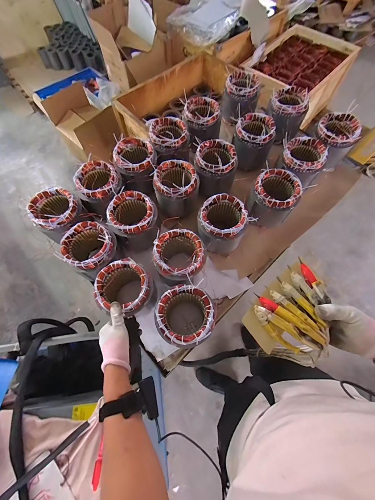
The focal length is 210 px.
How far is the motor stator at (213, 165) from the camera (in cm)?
76.1
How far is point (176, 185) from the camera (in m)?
0.67
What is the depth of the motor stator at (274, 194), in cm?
71.1
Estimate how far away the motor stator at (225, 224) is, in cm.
69.0
